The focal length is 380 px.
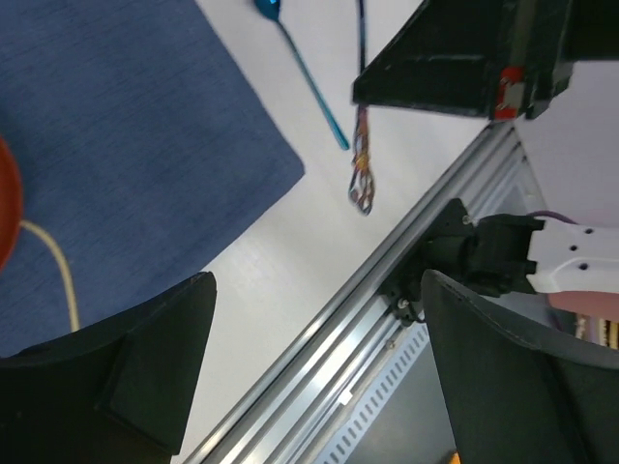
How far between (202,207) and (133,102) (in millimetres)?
102

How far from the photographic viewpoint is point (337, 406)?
426mm

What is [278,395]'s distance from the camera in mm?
385

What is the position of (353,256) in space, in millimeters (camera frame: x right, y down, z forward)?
(46, 28, 447)

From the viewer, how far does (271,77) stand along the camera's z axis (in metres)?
0.388

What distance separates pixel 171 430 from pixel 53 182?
0.249 m

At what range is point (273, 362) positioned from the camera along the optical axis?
1.262 ft

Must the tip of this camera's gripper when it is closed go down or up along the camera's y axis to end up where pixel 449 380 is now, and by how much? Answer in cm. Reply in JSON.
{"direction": "down", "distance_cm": 2.7}

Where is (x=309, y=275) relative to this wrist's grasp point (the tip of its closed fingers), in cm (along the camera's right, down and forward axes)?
(-0.6, 2.7, 26.3)

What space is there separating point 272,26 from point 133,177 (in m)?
0.214

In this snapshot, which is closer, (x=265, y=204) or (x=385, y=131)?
(x=265, y=204)

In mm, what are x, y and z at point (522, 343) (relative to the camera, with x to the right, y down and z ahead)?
(43, 23, 77)

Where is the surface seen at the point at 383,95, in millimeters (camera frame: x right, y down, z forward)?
(37, -73, 200)

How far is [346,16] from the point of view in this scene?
1.463 ft

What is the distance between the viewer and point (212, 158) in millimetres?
347

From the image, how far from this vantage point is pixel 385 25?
483mm

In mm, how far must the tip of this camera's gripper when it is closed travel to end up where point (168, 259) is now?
216

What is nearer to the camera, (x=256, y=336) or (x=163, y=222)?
(x=163, y=222)

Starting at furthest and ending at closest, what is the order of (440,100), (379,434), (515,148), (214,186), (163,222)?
(515,148) → (379,434) → (214,186) → (163,222) → (440,100)

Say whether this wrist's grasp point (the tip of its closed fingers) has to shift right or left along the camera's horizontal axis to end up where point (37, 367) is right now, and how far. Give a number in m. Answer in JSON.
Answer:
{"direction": "left", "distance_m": 0.043}

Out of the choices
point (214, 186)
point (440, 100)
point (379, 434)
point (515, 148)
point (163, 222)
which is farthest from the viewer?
point (515, 148)

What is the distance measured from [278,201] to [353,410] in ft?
0.845

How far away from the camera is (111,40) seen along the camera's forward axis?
0.302 metres

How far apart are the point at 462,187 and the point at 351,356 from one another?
0.309 meters

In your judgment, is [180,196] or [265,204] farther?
[265,204]

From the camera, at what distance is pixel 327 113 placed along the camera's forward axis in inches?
16.83

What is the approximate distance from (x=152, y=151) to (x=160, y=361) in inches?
10.23
